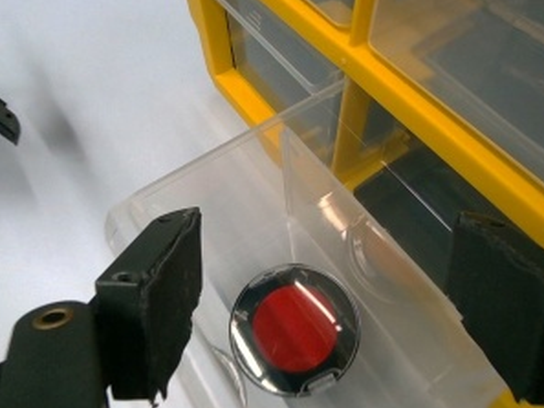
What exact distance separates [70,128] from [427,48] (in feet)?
0.85

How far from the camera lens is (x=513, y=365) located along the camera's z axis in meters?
0.07

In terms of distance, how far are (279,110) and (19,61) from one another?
0.788 ft

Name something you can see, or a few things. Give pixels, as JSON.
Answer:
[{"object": "drawer", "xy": [200, 193]}, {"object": "small round tin", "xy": [293, 330]}]

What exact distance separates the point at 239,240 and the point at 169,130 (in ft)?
0.34

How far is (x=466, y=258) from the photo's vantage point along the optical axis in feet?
0.28

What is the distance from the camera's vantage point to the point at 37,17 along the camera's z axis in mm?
370

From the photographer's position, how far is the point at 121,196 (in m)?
0.27

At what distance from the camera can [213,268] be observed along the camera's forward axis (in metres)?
0.24

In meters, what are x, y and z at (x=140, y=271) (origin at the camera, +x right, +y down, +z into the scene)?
(-0.023, 0.012, 0.069)

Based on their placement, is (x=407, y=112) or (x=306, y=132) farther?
(x=306, y=132)

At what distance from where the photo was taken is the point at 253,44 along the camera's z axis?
246 mm

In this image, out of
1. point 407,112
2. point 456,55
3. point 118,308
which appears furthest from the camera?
point 407,112

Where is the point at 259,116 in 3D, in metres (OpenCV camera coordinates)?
(-0.008, -0.058, 0.264)

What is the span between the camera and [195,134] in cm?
29.1

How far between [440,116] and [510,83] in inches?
1.09

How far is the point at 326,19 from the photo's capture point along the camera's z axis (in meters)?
0.17

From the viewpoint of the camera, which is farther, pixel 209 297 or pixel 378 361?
pixel 209 297
